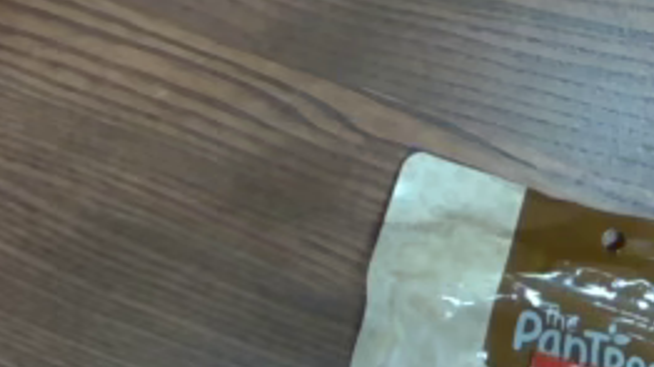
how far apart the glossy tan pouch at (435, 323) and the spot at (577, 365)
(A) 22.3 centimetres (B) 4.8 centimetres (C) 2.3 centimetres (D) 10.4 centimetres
(B) 4.8 centimetres
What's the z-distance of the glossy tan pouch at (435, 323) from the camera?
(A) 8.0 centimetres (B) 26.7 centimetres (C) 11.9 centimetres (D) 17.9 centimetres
(B) 26.7 centimetres
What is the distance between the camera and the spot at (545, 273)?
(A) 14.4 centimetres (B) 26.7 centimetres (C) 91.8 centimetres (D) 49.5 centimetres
(B) 26.7 centimetres
